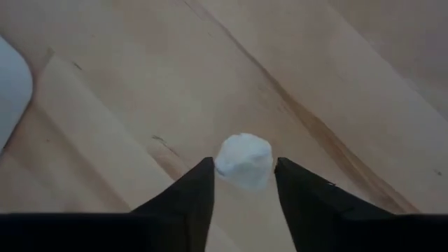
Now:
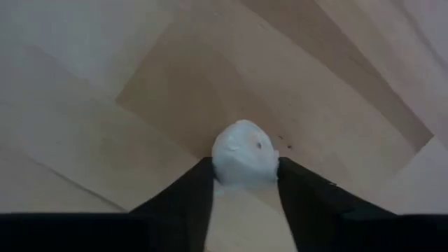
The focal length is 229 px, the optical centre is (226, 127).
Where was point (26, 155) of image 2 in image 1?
[204, 11]
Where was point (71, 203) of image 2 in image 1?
[225, 60]
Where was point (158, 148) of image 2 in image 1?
[314, 12]
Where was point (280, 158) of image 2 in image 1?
on the gripper
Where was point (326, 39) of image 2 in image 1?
out of view
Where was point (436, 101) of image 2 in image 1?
out of view
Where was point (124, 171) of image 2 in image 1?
[277, 33]
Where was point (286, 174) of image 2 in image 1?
on the gripper
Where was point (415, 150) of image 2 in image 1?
out of view
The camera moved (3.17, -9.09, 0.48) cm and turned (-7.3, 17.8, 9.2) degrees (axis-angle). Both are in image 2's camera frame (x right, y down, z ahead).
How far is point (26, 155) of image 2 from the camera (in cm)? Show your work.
Same point in image 1: (204, 11)
Lens distortion: small
Corrected for the turn = (204, 11) rotated by (7.3, -17.8, -9.2) degrees = (97, -31)
Shift in y = -31 - 155 = -186 px
Pixels from centre = -31 - 127 = -158 px
Depth = (focal length * move down - pixels from centre * move ahead) / shift = (229 * (-9.09) - (-158) * 0.48) / (-186) = (-2081.61 - (-75.84)) / (-186) = -2005.77 / (-186) = 10.8 cm
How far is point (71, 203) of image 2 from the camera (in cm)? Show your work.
Same point in image 1: (225, 60)
Lens distortion: small
Corrected for the turn = (225, 60) rotated by (7.3, -17.8, -9.2) degrees = (135, 29)
Shift in y = 29 - 203 = -174 px
Pixels from centre = 29 - 127 = -98 px
Depth = (focal length * move down - pixels from centre * move ahead) / shift = (229 * (-9.09) - (-98) * 0.48) / (-174) = (-2081.61 - (-47.04)) / (-174) = -2034.57 / (-174) = 11.7 cm
